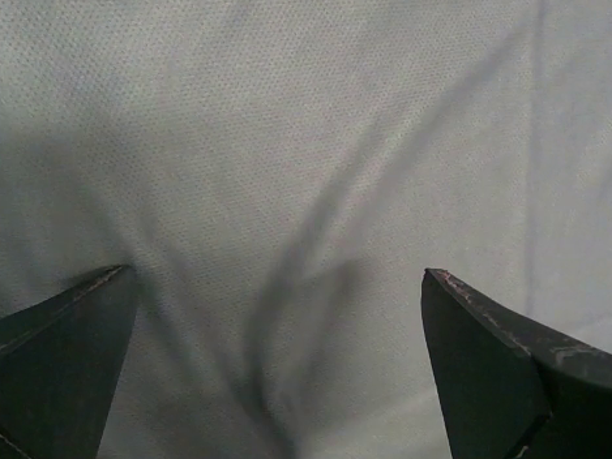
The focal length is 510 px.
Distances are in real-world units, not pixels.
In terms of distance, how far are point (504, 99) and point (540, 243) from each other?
66 millimetres

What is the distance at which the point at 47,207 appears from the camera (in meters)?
0.136

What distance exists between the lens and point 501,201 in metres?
0.205

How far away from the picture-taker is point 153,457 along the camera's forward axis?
16.6cm

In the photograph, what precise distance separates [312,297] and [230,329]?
3.0cm

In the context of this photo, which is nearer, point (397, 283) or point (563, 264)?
point (397, 283)

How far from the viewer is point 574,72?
0.206 metres

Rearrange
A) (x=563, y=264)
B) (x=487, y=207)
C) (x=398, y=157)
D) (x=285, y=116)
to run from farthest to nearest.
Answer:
(x=563, y=264), (x=487, y=207), (x=398, y=157), (x=285, y=116)

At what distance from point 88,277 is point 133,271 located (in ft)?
0.041

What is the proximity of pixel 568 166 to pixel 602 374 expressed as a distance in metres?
0.165

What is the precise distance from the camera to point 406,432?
21.2cm

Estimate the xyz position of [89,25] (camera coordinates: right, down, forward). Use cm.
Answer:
(-5.7, -5.3, 13.1)

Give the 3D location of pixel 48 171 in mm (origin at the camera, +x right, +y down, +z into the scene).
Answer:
(-69, -16, 135)

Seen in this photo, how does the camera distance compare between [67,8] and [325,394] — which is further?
[325,394]

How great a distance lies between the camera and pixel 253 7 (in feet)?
0.484

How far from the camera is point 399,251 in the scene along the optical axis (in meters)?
0.189

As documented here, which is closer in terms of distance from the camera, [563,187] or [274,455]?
[274,455]

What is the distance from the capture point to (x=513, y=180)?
0.672ft

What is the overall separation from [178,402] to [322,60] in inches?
4.68

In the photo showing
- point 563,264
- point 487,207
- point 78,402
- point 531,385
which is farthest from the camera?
point 563,264

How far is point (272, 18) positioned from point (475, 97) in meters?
0.083

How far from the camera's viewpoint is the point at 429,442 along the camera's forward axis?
0.720ft

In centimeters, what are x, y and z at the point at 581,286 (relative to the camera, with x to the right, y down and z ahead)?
(12.6, 2.6, 23.7)
